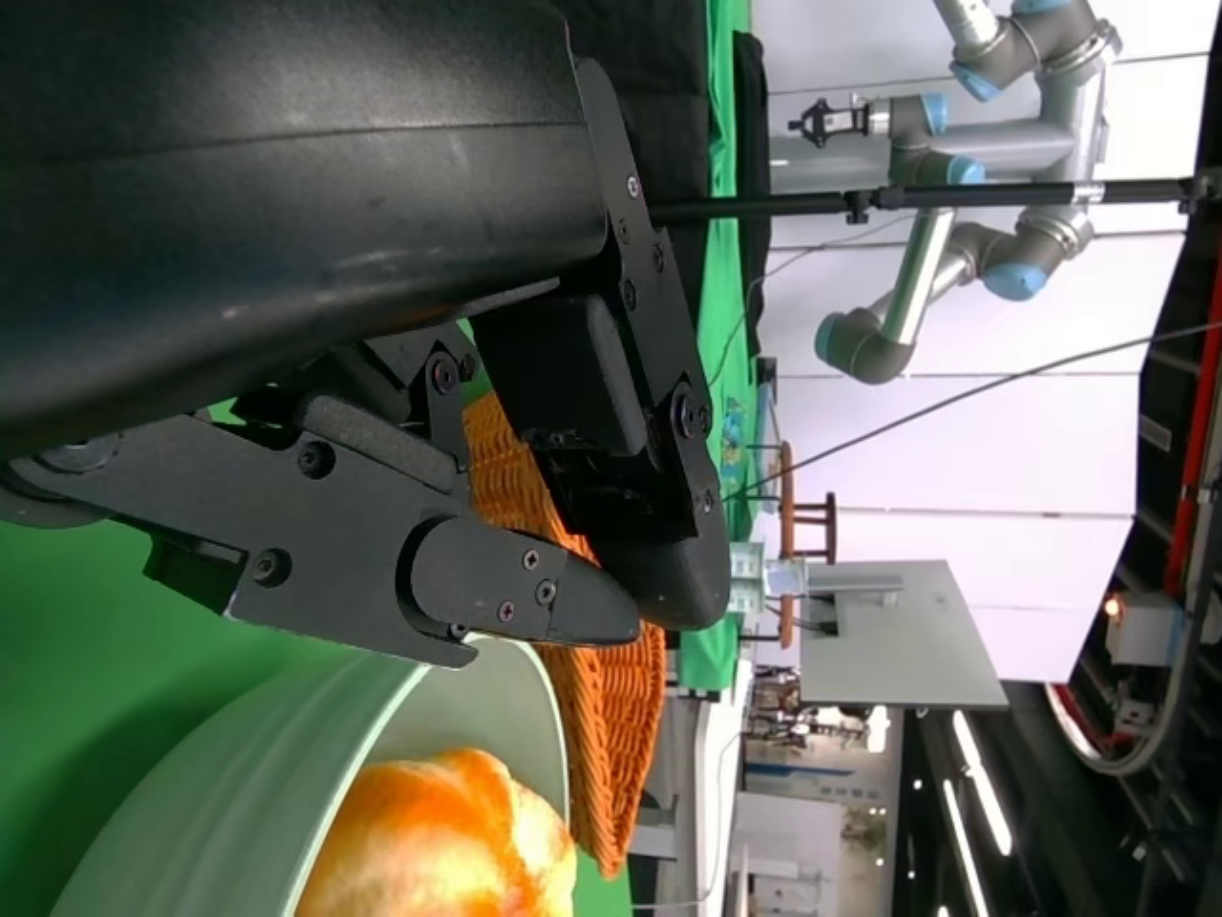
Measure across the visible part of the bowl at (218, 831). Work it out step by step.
Real size ≈ 15.7 cm
Edge pixels: (79, 867), (555, 701)
Size in the image = √((555 - 79)² + (867 - 701)²) = 504 px
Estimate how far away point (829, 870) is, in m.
6.05
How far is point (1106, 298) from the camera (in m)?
1.93
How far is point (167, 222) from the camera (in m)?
0.06
